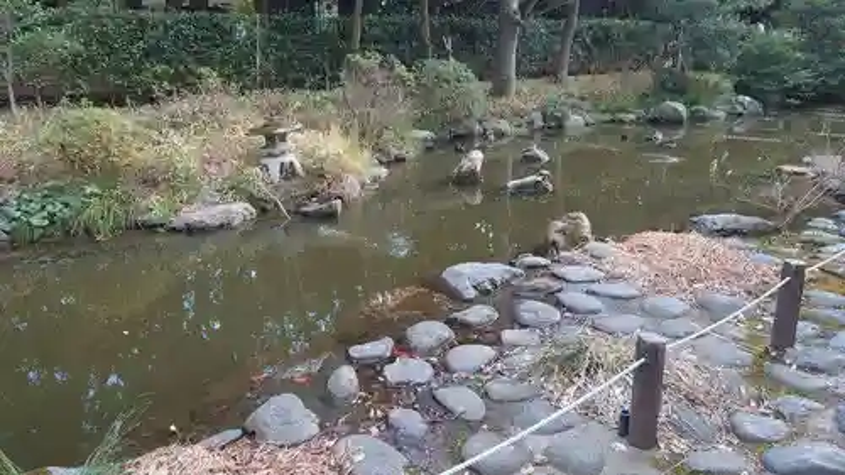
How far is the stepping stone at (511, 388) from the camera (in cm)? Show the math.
Edges: (484, 389), (538, 389)
True span: about 25.4 cm
Span in pixels = 538 - 484 = 54 px
Focal length: about 710 px
Distance = focal length * true span / span in pixels = 710 * 25.4 / 54 = 334.0 cm
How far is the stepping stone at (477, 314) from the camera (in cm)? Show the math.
Edges: (449, 316), (499, 315)
True span: about 30.1 cm
Span in pixels = sqrt((499 - 449)^2 + (316 - 315)^2) = 50 px
Distance = focal length * true span / span in pixels = 710 * 30.1 / 50 = 427.4 cm
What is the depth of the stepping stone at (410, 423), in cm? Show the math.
Edges: (388, 424), (427, 424)
True span: about 17.3 cm
Span in pixels = 427 - 388 = 39 px
Distance = focal length * true span / span in pixels = 710 * 17.3 / 39 = 314.9 cm
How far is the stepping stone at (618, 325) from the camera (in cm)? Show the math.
Edges: (591, 324), (644, 324)
True span: about 29.8 cm
Span in pixels = 644 - 591 = 53 px
Distance = focal length * true span / span in pixels = 710 * 29.8 / 53 = 399.2 cm
